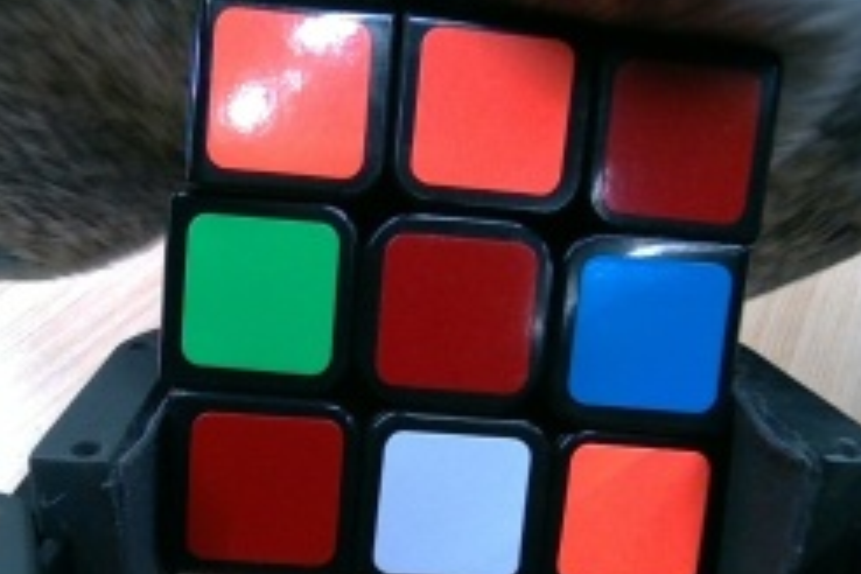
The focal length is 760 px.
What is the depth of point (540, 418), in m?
0.083
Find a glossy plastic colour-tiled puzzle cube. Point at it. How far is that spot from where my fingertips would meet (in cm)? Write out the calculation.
Where the fingertips would meet: pixel (410, 414), depth ≈ 11.4 cm
Glossy plastic colour-tiled puzzle cube: pixel (467, 208), depth ≈ 8.0 cm
Forward = object depth - fingertip depth = 8.0 - 11.4 = -3.4 cm
Right of the fingertips ≈ 0.3 cm
Down from the fingertips ≈ -2.4 cm
Total distance = √(forward² + right² + down²) = √((-3.4)² + 0.3² + (-2.4)²) = 4.2 cm
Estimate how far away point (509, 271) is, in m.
0.080
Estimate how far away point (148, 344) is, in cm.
10.1
